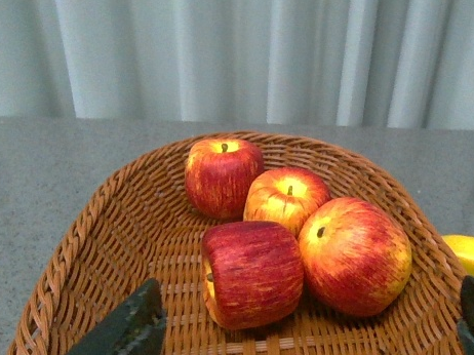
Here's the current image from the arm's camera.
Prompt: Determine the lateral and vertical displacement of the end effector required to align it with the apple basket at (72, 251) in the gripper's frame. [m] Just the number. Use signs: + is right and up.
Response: [-0.125, -0.082]

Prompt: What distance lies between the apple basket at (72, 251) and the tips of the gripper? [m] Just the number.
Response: 0.190

